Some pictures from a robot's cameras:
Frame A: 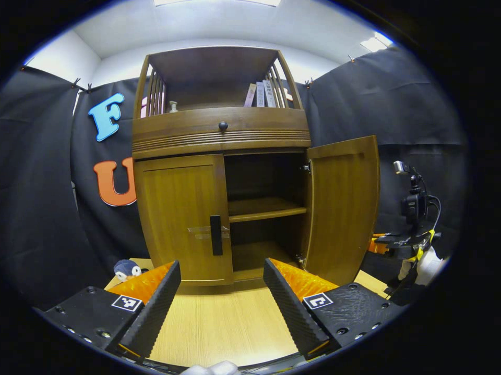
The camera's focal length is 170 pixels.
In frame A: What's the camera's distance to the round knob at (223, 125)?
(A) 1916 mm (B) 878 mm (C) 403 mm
C

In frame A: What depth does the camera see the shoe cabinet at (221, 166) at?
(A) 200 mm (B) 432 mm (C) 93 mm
B

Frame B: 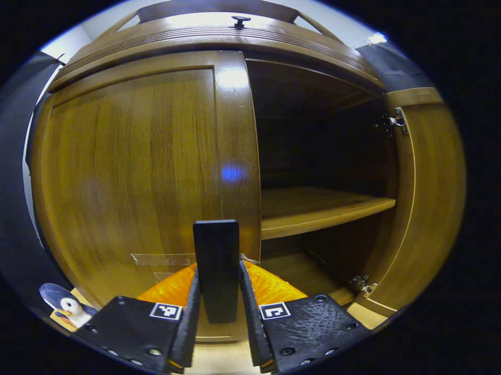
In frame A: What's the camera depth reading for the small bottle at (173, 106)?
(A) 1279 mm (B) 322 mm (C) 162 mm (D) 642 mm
D

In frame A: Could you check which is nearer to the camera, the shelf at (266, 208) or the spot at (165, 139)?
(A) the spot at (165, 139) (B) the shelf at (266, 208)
A

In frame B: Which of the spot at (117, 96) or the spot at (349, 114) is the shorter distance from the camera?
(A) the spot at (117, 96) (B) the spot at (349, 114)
A

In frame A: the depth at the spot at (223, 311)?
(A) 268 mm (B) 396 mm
B

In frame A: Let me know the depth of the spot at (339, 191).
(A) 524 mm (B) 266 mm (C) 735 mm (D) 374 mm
D

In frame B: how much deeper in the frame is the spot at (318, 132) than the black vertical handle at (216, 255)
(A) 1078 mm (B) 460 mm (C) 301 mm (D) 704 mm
C

